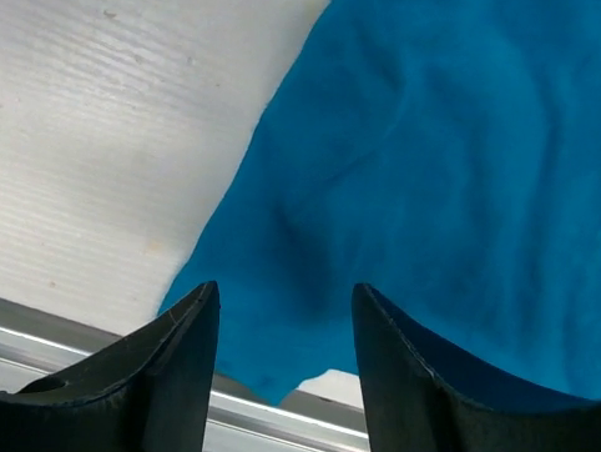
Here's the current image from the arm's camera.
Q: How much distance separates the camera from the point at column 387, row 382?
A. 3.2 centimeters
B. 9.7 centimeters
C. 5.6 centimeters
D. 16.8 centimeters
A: B. 9.7 centimeters
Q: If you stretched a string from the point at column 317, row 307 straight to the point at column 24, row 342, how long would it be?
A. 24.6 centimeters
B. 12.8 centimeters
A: B. 12.8 centimeters
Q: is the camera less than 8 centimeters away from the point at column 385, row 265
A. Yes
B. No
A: B. No
